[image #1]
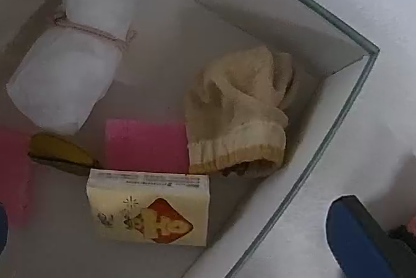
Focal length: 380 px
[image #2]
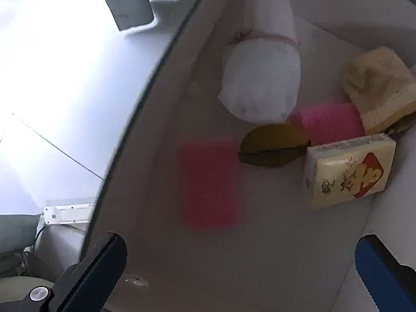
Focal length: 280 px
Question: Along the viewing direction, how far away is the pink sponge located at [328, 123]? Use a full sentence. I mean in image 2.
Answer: In camera coordinates, the pink sponge located at [328, 123] has a depth of 21.3 cm.

